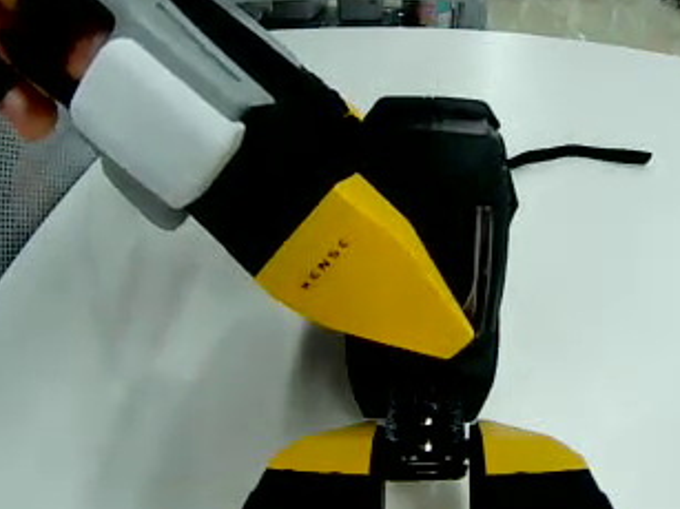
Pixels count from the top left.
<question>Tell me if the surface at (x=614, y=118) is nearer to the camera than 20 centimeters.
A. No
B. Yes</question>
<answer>A.</answer>
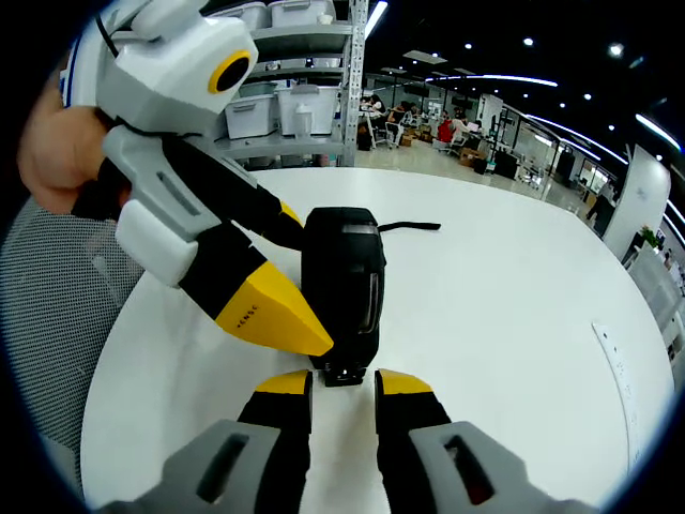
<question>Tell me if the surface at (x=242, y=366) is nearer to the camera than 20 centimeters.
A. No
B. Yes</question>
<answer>B.</answer>
